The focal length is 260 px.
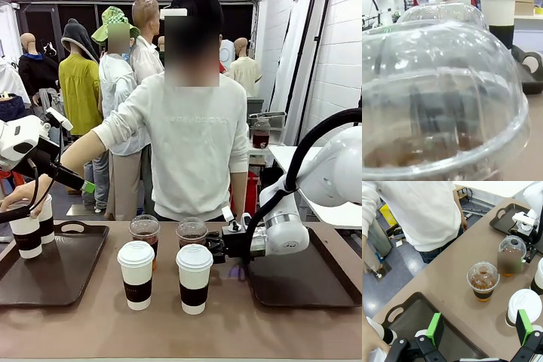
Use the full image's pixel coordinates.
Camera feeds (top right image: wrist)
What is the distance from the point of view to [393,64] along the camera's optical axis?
0.266ft

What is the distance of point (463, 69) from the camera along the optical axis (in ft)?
0.275

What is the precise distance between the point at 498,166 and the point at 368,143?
0.044 m

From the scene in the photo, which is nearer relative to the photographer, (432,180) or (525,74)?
(432,180)

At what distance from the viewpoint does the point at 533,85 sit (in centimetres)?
43.2

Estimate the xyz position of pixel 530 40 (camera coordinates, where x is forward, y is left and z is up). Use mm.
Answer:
(4420, -1400, 929)

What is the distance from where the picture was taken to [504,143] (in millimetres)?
83

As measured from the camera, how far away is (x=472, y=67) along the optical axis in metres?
0.085

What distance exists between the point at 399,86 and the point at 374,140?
0.75 inches

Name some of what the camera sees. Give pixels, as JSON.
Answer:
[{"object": "clear dome-lidded cup", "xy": [420, 154]}]

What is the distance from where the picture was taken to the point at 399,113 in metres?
0.079

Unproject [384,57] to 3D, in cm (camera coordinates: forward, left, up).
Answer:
(8.3, 2.2, 1.1)

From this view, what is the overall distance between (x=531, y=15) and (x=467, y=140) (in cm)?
166.4

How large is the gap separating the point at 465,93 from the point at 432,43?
0.067 ft

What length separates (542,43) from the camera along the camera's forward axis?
4.421 metres

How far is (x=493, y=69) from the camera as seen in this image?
89 millimetres

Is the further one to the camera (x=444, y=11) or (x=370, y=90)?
(x=444, y=11)
